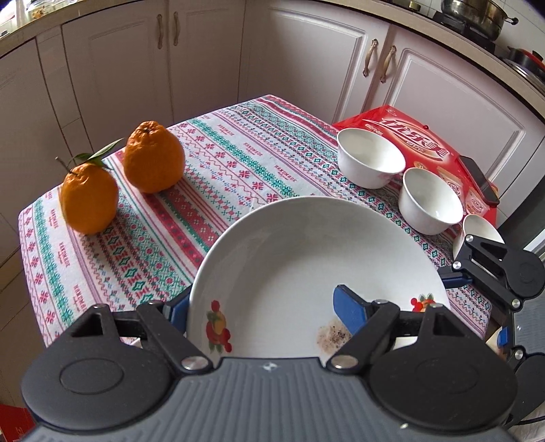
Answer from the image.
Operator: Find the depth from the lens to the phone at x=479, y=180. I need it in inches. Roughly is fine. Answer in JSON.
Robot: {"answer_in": 18}
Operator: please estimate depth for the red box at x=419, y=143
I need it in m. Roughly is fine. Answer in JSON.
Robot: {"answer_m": 0.52}
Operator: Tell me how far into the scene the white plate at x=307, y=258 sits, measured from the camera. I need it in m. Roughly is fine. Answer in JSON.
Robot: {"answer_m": 0.17}
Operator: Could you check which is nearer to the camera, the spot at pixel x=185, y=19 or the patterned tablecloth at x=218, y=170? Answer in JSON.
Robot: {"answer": "patterned tablecloth at x=218, y=170"}
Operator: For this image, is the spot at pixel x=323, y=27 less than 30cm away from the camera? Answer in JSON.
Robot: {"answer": false}
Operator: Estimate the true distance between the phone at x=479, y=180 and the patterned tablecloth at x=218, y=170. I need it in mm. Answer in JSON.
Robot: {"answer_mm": 611}
